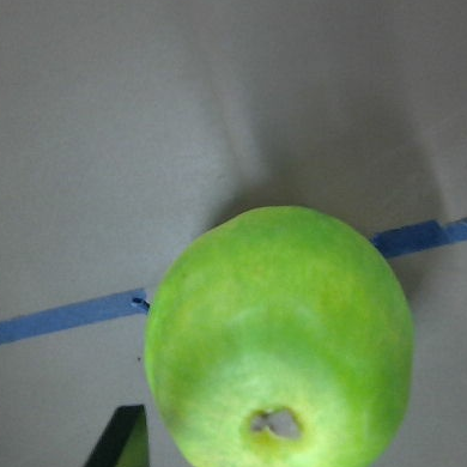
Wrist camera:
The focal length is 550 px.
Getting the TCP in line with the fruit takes 1 cm left and 3 cm up.
